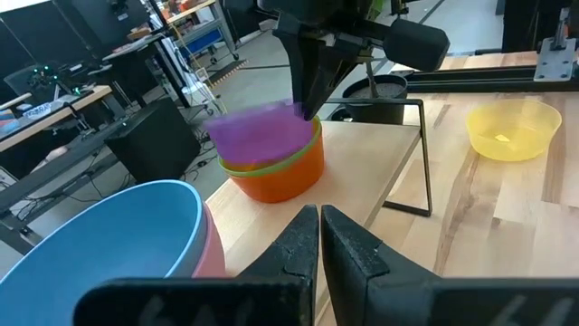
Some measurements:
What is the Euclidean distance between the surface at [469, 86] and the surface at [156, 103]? 2.457 m
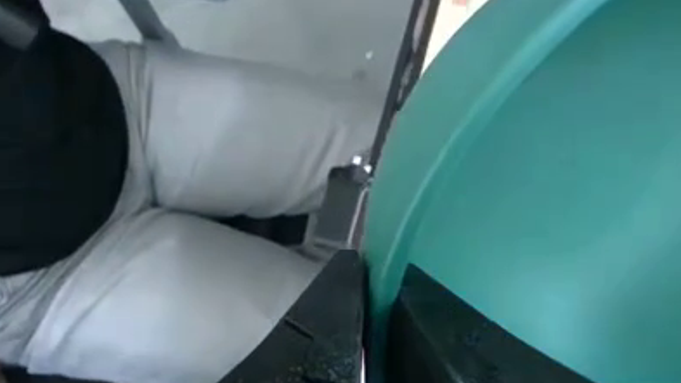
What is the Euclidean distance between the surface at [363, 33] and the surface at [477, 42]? 1.172 m
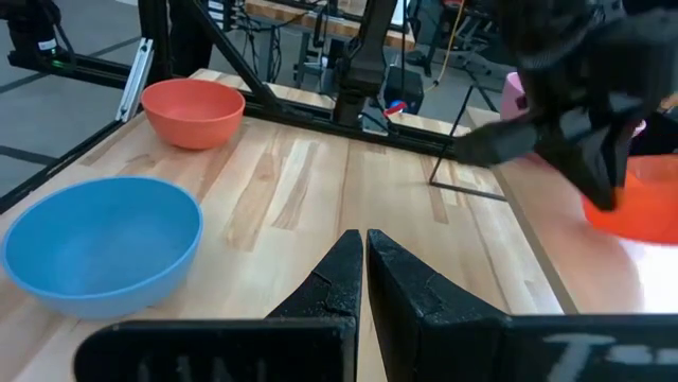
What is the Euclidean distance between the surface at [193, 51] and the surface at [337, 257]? 0.753 m
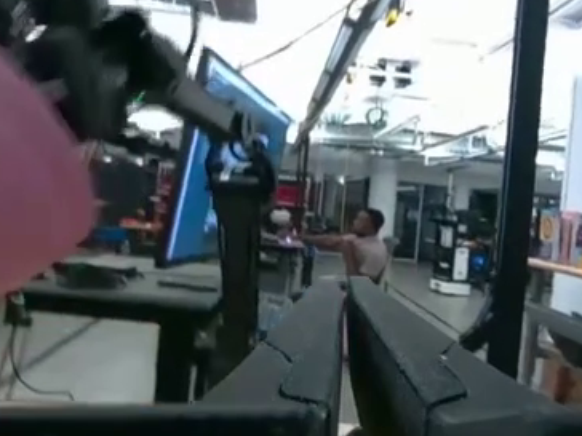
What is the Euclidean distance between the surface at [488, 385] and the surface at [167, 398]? 1.167 m
